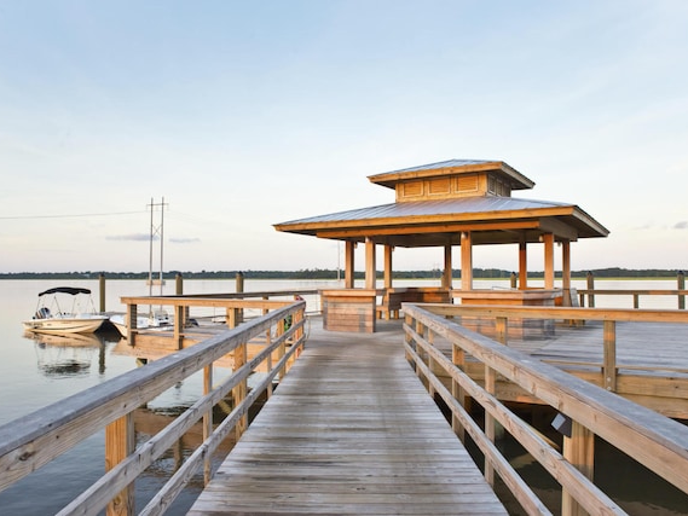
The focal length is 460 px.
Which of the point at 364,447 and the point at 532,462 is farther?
the point at 532,462

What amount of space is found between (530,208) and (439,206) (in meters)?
3.06

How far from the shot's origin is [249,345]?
9.71 metres

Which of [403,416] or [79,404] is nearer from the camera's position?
[79,404]

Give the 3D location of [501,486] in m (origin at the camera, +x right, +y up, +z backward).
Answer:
(2.17, -3.16, -6.41)

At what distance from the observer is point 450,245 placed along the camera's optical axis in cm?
1635

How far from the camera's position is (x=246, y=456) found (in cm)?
369

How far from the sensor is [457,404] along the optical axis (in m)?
3.95

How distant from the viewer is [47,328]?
94.1ft

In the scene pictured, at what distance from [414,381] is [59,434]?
5397 millimetres

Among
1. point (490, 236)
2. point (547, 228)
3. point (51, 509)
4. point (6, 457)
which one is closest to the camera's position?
point (6, 457)

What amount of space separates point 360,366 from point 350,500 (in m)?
4.44

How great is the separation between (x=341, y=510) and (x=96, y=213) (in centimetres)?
6569

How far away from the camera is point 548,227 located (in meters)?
10.9

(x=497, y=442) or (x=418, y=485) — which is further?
(x=497, y=442)

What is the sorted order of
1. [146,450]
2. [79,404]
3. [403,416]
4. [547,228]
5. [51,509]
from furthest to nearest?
[547,228] > [51,509] > [403,416] > [146,450] > [79,404]

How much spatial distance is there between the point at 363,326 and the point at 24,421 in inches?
411

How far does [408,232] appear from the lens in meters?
11.6

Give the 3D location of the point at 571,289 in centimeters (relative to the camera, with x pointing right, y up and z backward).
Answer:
(675, -93, -1378)

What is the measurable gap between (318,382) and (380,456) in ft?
8.78

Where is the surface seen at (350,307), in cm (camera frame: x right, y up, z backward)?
(16, -127, -1185)

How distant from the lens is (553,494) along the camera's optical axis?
6464 mm

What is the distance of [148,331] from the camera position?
10974 millimetres
